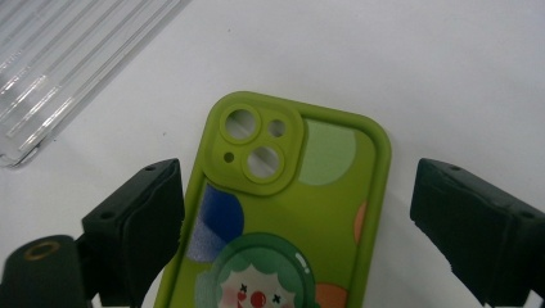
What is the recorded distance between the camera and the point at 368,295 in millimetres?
112

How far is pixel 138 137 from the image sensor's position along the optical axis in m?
0.13

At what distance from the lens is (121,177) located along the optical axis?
0.428 feet

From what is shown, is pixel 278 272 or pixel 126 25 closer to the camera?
pixel 278 272

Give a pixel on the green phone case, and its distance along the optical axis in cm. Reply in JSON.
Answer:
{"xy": [283, 212], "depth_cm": 11.0}

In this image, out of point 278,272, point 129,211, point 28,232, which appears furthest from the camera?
point 28,232

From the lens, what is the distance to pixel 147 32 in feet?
0.46

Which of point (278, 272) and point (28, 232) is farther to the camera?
point (28, 232)

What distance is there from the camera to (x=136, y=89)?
5.38 inches

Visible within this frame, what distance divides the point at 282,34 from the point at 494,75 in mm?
96

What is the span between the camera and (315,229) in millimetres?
108

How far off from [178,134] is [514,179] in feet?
0.48

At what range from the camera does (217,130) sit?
118 millimetres

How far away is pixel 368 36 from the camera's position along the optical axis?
13.0 centimetres

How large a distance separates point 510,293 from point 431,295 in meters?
0.06

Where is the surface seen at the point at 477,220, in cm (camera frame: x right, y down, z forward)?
(4.9, 1.6, 6.6)

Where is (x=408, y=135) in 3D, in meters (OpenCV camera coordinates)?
(0.059, -0.008, 0.121)

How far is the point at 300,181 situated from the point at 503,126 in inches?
3.55
